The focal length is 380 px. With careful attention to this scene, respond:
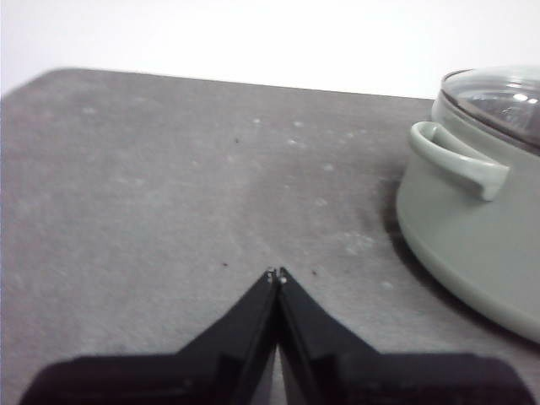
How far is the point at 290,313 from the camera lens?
9.6 cm

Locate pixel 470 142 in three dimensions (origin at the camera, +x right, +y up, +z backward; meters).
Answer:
(0.127, 0.040, -0.252)

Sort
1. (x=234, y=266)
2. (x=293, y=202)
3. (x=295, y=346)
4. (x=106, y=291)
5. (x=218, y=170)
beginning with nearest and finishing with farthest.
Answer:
(x=295, y=346) < (x=106, y=291) < (x=234, y=266) < (x=293, y=202) < (x=218, y=170)

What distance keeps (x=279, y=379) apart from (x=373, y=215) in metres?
0.21

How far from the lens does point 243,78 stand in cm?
76.9

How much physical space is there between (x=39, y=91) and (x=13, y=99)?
1.88 inches

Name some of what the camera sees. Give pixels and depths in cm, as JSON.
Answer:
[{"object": "steamer", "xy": [472, 228], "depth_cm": 25.6}]

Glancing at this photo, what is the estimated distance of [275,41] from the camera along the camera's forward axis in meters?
0.74

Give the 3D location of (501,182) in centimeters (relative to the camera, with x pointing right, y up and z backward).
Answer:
(13.7, 1.2, -23.4)

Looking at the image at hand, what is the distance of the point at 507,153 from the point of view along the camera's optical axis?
23.1 centimetres

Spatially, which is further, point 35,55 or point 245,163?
point 35,55

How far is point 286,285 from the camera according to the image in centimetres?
11.4

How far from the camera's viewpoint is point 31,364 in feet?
0.73

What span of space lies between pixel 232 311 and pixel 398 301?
0.23 meters

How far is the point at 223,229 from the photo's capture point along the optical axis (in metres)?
0.35

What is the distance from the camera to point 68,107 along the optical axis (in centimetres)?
55.1

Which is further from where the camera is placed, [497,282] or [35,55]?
[35,55]

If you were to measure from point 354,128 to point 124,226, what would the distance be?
0.40 m
